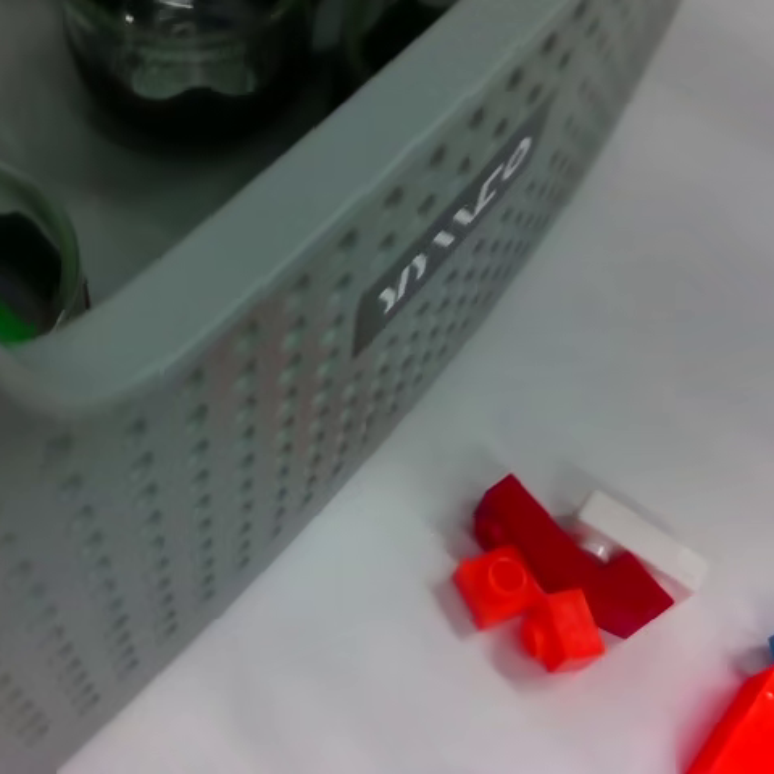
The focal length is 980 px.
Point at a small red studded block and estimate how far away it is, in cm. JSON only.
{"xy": [497, 587], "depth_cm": 23.5}
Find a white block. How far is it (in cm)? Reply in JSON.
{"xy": [605, 520], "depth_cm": 24.1}
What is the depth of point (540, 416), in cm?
27.0
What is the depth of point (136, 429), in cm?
12.3
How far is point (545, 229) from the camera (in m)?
0.28
